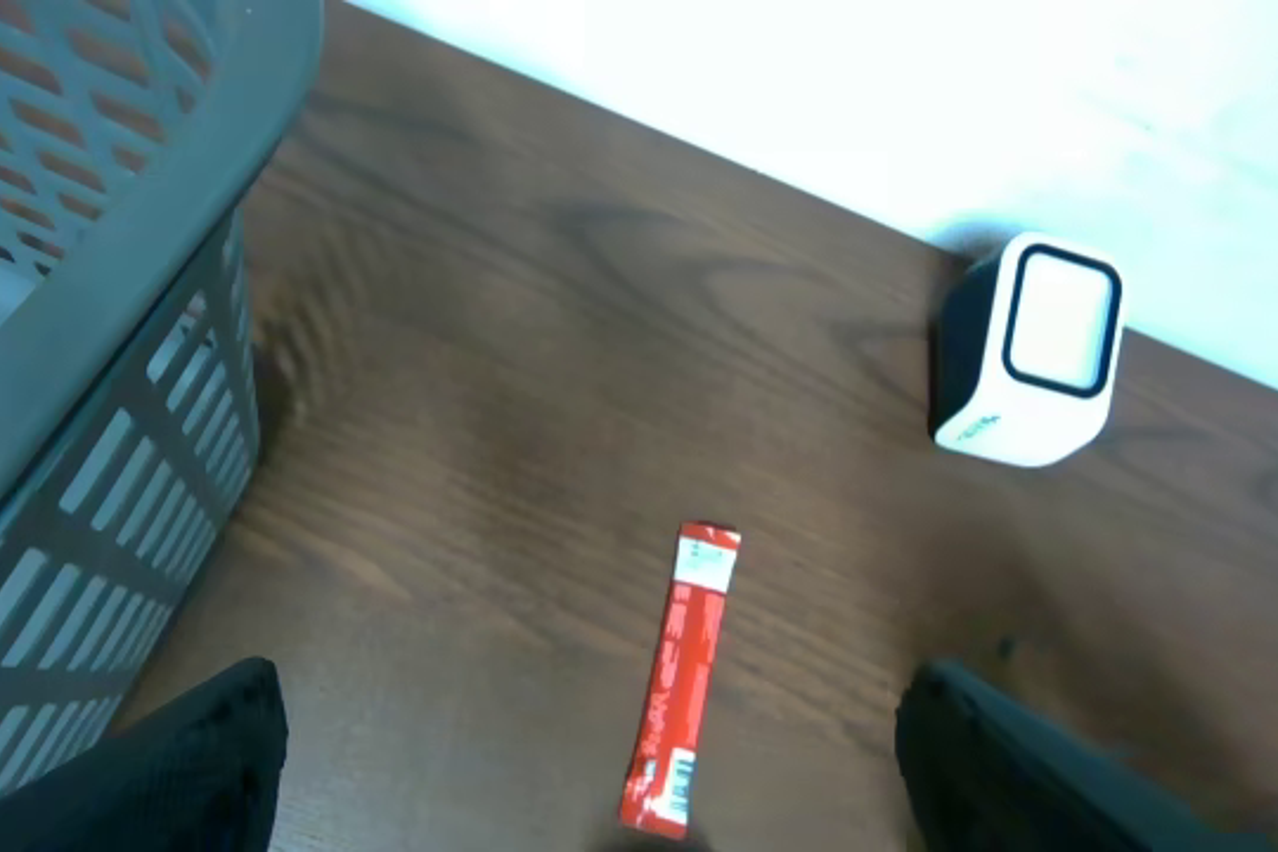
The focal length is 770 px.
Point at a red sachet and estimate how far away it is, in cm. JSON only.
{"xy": [682, 675], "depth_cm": 40.3}
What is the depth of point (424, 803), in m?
0.359
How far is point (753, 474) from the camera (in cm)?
45.8
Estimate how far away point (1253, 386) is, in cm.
58.2
